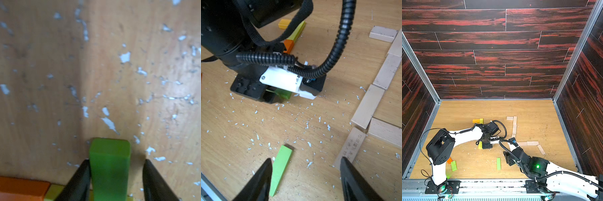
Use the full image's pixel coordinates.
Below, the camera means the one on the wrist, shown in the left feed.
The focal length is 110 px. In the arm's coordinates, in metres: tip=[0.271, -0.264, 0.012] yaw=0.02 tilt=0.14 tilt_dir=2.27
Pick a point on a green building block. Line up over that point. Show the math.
Green building block: at (109, 167)
Going straight down, the gripper lands at: (115, 165)
Offset right in the picture ≈ -0.003 m
Offset up in the picture ≈ 0.009 m
Picture right, in the arm's axes = (cos(yaw), sin(yaw)) = (cos(0.02), sin(0.02)) = (1.000, 0.020)
Picture up, in the arm's axes = (-sin(yaw), cos(yaw)) = (-0.020, 1.000)
Move = offset right · picture right + offset up · picture up = -0.003 · (1.000, 0.020) + 0.009 · (-0.020, 1.000) = (-0.003, 0.009) m
Target = tip + move = (0.271, -0.264) + (-0.003, 0.009) = (0.268, -0.255) m
Length of the move = √((-0.003)² + 0.009²) = 0.009 m
Lined up already (within 0.02 m)? 0.009 < 0.02, so yes
